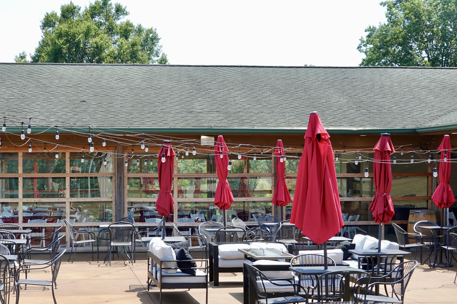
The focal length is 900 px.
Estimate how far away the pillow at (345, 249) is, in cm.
1480.0
